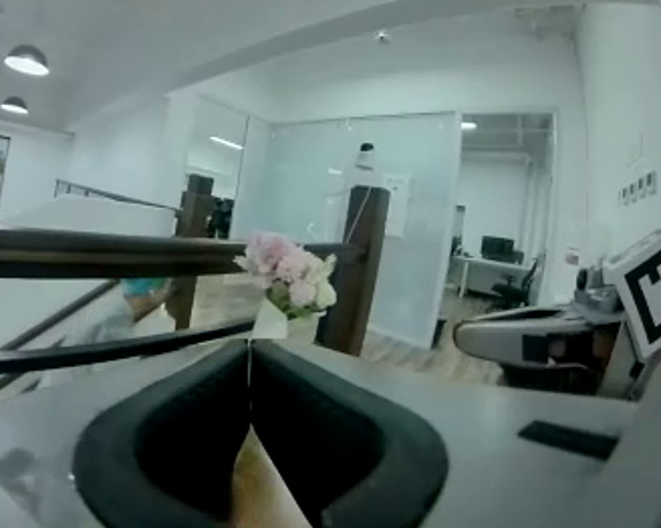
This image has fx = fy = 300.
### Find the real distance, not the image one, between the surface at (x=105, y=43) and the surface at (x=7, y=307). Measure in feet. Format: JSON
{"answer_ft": 12.8}

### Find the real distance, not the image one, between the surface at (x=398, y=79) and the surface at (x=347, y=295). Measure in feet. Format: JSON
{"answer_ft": 8.8}

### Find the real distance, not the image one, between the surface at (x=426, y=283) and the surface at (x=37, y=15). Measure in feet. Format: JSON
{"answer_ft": 18.6}

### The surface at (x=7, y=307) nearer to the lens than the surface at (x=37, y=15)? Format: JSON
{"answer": true}

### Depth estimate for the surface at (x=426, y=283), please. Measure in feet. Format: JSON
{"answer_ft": 10.3}

